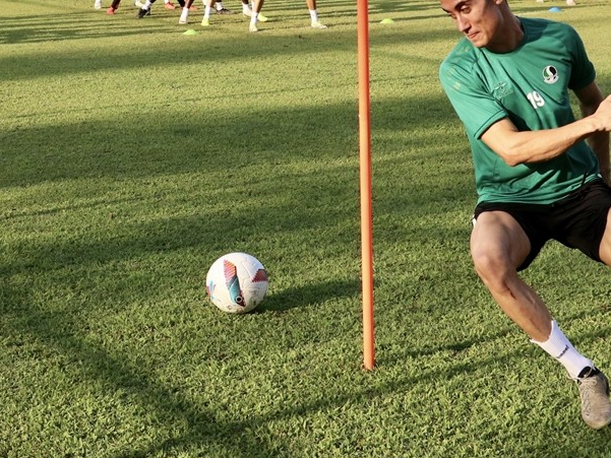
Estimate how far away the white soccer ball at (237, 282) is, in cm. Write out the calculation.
Edges: (205, 282), (268, 282)
Physical size ≈ 27.4 cm
Size in the image = 268 − 205 = 63 px
Focal length ≈ 1110 px
Distance = focal length × physical size / size in the image = 1110 × 27.4 / 63 = 482.8 cm
